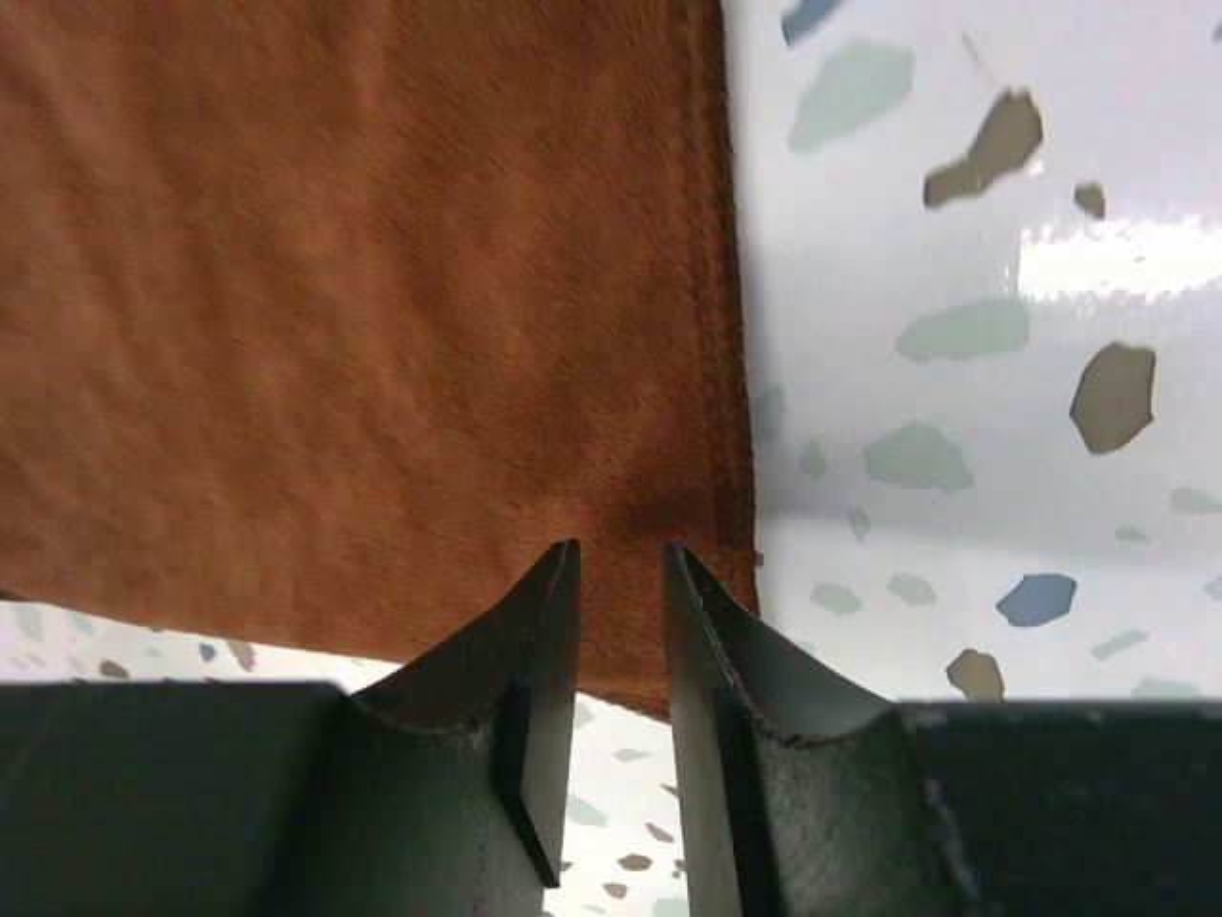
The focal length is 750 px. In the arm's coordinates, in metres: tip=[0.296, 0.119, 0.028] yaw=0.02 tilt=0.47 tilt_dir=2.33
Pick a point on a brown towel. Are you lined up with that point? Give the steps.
Brown towel: at (371, 319)
Where the gripper would land: (647, 511)
Gap right in the image: about -0.062 m
Gap up in the image: about 0.037 m
Image right, in the arm's axes = (cos(yaw), sin(yaw)) = (cos(0.02), sin(0.02)) = (1.000, 0.020)
Image up, in the arm's axes = (-sin(yaw), cos(yaw)) = (-0.020, 1.000)
Move = gap right * image right + gap up * image up = -0.062 * (1.000, 0.020) + 0.037 * (-0.020, 1.000) = (-0.063, 0.036) m
New position = tip + move = (0.296, 0.119) + (-0.063, 0.036) = (0.233, 0.155) m
Distance to move = sqrt((-0.063)^2 + 0.036^2) = 0.073 m
Lined up (within 0.02 m)? 0.073 >= 0.02, so no
